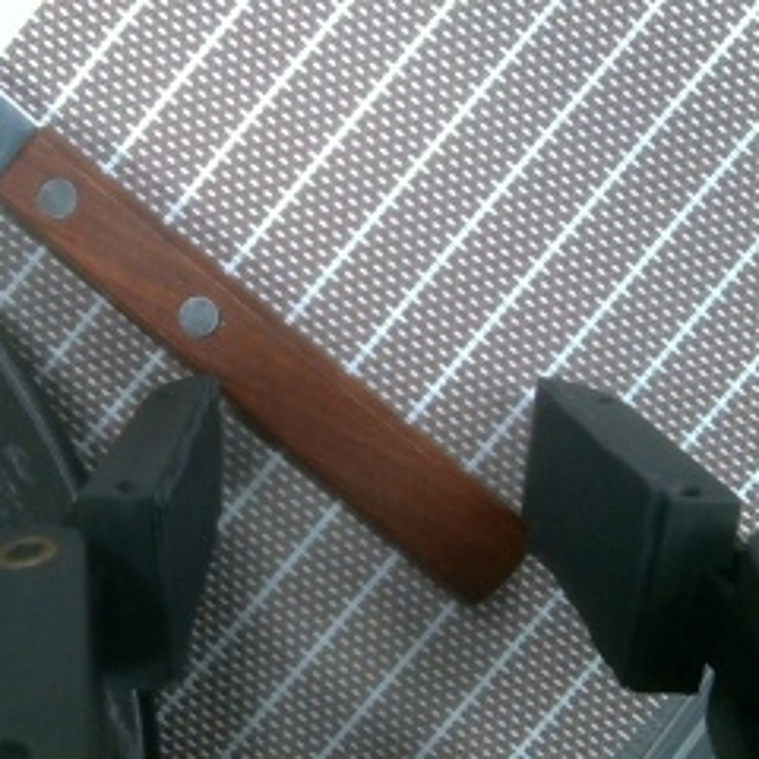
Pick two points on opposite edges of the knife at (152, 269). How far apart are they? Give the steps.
Physical span ≈ 1.4 cm
Opposite edges: (121, 308), (180, 237)
Apparent span = √((180 - 121)² + (308 - 237)²) = 92 px
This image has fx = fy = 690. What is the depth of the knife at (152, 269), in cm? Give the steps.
Distance = focal length × physical span / apparent span = 690 × 1.4 / 92 = 10.5 cm
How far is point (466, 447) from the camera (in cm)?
11.2
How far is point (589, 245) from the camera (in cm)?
11.0
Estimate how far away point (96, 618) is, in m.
0.061
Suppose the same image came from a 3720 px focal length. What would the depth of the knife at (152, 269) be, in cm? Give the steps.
Distance = focal length × physical span / apparent span = 3720 × 1.4 / 92 = 56.6 cm
